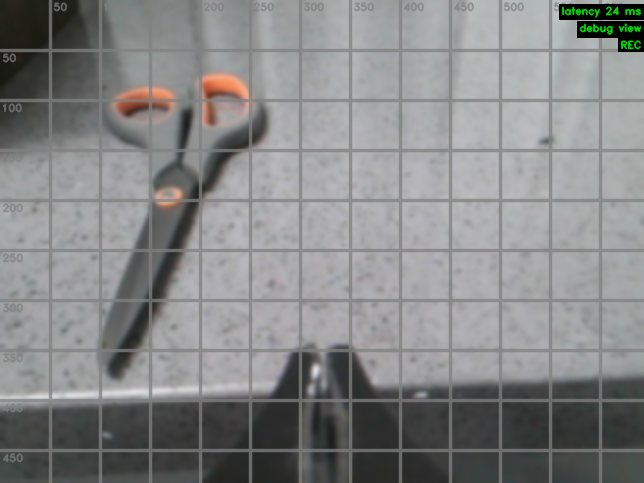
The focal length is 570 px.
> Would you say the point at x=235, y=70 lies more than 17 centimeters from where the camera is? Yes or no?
Yes.
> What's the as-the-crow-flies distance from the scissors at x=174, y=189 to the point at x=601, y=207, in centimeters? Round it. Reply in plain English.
approx 17 centimeters
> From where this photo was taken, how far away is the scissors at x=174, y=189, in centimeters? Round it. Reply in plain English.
Close to 23 centimeters.
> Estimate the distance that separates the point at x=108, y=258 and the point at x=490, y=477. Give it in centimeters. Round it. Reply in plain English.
I'd say 15 centimeters.
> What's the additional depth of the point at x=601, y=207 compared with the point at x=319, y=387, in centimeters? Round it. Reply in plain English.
Roughly 13 centimeters farther from the camera.
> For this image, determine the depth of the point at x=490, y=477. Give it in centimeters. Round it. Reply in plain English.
Maybe 18 centimeters.
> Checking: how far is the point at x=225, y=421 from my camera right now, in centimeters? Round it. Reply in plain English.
Looks like 17 centimeters.
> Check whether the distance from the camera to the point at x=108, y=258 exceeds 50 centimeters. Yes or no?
No.
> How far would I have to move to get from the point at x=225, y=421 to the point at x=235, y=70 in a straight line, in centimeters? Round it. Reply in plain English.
It comes to 24 centimeters.
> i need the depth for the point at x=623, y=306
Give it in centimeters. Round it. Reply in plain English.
Roughly 18 centimeters.
